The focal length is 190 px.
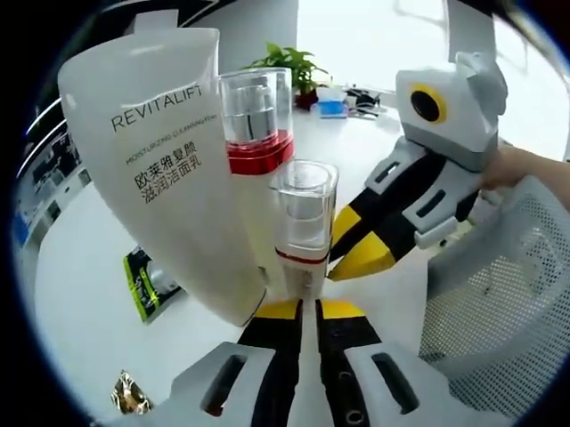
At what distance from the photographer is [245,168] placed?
0.080m

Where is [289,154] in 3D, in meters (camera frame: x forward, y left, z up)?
(0.095, 0.007, 0.034)

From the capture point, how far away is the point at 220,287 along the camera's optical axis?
81 mm

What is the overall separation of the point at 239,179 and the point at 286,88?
51mm

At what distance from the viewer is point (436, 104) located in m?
0.075

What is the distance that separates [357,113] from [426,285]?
0.869 metres

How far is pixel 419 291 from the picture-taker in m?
0.155

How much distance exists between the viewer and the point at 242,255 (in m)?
0.091

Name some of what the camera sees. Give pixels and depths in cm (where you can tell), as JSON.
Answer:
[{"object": "big white tube", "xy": [168, 168], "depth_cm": 4.2}, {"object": "taller bottle", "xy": [258, 134], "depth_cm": 7.8}, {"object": "dark packet", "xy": [142, 281]}, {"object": "green plant", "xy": [289, 64], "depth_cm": 63.2}, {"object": "small pump bottle", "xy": [303, 227], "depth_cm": 8.1}, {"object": "white bench", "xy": [80, 294]}]

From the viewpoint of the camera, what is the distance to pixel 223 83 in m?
0.054

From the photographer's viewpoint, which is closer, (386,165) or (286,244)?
(286,244)

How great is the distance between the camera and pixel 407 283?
0.537ft

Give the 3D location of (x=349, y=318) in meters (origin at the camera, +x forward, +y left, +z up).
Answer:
(0.079, -0.022, -0.048)

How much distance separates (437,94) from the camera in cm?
7.0

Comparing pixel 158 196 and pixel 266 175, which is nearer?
pixel 158 196

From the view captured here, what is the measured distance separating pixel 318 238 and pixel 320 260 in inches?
0.52

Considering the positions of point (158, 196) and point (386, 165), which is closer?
point (158, 196)

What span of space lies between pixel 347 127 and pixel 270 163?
0.595 metres
